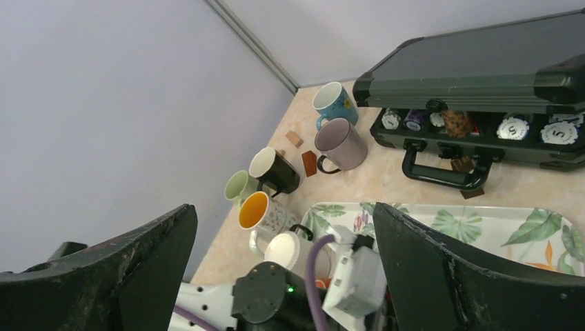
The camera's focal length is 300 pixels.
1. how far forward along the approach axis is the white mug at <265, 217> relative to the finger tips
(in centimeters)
22.4 cm
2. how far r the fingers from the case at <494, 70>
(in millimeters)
386 mm
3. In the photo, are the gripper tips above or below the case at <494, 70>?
below
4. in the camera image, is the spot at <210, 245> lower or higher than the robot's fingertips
lower
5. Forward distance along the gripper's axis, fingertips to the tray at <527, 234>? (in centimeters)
10.6 cm
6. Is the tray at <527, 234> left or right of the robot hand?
right
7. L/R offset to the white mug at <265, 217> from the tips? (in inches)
1.9 in left
